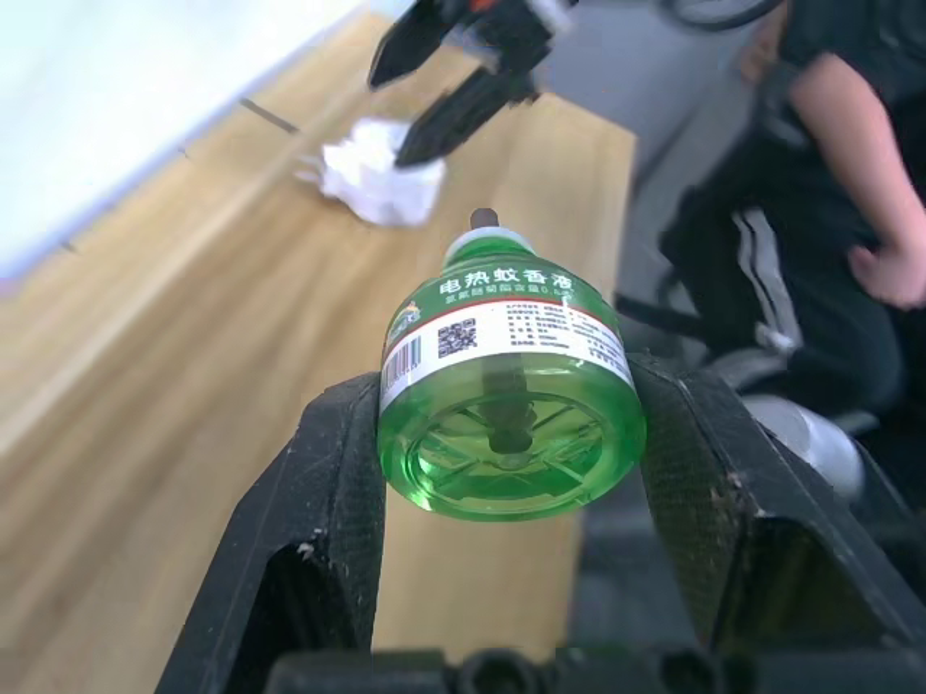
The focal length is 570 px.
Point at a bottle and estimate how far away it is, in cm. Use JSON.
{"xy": [512, 415], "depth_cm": 8.3}
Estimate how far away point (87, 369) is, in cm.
25.7
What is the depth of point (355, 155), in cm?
34.5
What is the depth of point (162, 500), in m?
0.24
